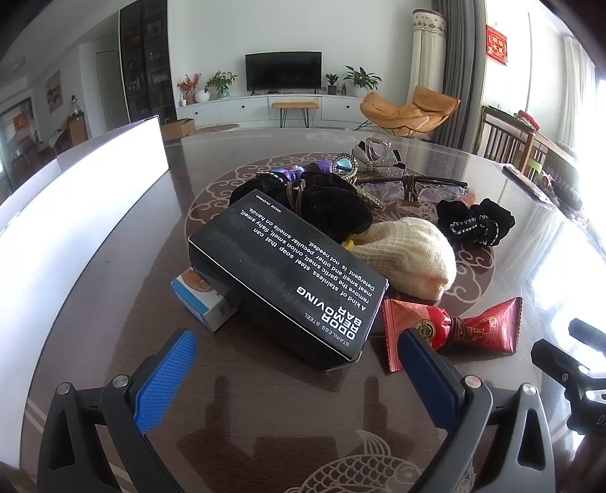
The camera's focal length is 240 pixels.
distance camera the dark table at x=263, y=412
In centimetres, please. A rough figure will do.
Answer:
Looks like 11 cm.
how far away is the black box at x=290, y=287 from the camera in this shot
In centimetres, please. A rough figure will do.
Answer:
12 cm from the camera.
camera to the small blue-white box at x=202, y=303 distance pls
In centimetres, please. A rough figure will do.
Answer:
About 13 cm.
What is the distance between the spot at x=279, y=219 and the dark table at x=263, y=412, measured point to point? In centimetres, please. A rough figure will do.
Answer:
It comes to 11 cm.
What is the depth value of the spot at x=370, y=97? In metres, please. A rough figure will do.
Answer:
Close to 1.83 m.
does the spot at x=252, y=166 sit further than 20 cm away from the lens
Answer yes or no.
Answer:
yes
